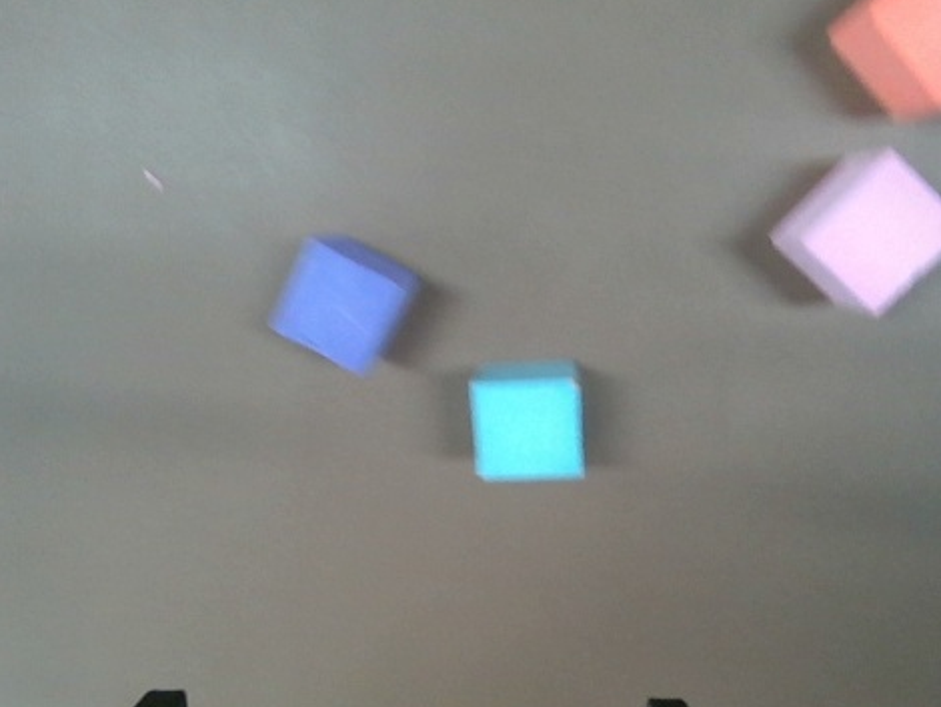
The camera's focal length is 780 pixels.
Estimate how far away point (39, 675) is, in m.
0.61
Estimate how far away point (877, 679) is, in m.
0.55
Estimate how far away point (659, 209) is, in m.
0.48
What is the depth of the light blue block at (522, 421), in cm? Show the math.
Real span ≈ 6.4 cm
Edge pixels: (473, 423), (582, 419)
Apparent span = √((582 - 473)² + (423 - 419)²) = 109 px
Distance from the camera = focal length · real span / apparent span = 780 · 6.4 / 109 = 45.8 cm
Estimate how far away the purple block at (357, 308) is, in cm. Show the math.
Real span ≈ 6.8 cm
Edge pixels: (290, 273), (395, 328)
Apparent span = √((395 - 290)² + (328 - 273)²) = 119 px
Distance from the camera = focal length · real span / apparent span = 780 · 6.8 / 119 = 44.6 cm
